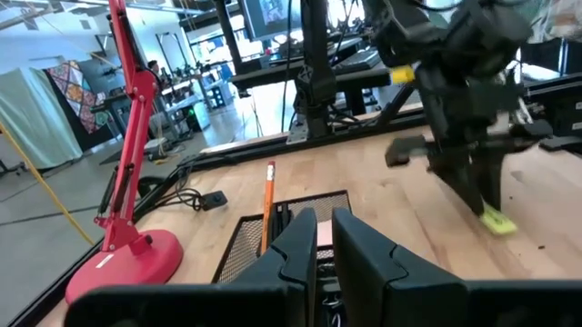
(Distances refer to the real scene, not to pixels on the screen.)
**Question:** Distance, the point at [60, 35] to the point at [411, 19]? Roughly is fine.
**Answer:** Approximately 6126 mm

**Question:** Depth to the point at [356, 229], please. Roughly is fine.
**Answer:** Approximately 85 mm

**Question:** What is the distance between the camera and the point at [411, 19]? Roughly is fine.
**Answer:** Approximately 368 mm

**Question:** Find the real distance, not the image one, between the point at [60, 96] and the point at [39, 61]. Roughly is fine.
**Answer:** Approximately 575 mm

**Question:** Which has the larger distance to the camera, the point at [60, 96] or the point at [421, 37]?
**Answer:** The point at [60, 96]

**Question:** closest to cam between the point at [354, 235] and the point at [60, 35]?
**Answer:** The point at [354, 235]

